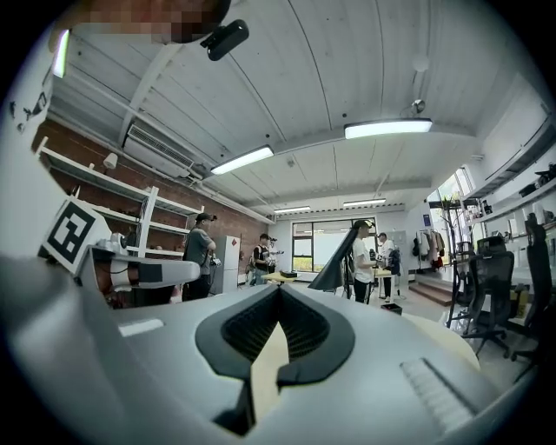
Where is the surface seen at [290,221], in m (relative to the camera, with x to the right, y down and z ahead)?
(0.388, -0.028, 4.959)

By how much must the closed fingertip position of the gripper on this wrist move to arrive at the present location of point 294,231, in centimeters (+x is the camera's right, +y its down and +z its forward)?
(53.4, 32.1, 491.9)

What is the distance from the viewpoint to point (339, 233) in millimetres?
4456

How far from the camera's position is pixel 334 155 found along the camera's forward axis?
6.479 ft

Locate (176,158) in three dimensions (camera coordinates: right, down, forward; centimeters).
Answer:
(-171.6, -105.0, 172.1)

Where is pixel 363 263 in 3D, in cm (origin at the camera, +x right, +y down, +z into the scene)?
(96.7, 48.7, 134.4)

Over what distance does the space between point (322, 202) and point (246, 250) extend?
9.510ft

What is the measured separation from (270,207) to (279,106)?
316.0 cm

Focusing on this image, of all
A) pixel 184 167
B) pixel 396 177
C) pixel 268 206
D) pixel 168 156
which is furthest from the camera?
pixel 268 206

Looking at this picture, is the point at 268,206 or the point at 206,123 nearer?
the point at 206,123

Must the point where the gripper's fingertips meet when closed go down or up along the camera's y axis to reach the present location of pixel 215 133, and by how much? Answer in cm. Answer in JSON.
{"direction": "up", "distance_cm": 134.2}

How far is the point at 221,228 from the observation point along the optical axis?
3341mm

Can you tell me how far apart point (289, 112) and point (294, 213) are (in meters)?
3.88

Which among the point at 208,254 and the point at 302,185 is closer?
the point at 208,254

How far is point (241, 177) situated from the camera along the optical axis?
277.7 cm

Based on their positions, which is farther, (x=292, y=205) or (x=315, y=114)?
(x=292, y=205)

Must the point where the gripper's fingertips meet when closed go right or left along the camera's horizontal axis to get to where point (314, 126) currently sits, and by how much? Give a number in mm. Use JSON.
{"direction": "right", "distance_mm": 448}

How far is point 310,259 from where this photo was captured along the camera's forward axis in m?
4.59

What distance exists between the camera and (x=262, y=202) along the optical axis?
386.0 cm

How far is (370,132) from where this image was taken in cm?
110.5

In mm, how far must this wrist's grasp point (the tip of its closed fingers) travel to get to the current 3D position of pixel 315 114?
1854

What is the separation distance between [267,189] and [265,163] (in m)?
1.04

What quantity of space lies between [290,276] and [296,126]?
7.347ft

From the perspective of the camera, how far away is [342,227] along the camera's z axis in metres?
4.45

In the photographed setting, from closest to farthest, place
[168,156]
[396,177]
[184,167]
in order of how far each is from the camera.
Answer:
[168,156] → [184,167] → [396,177]

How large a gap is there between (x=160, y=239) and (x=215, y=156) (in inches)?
71.91

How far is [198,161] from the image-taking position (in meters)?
2.14
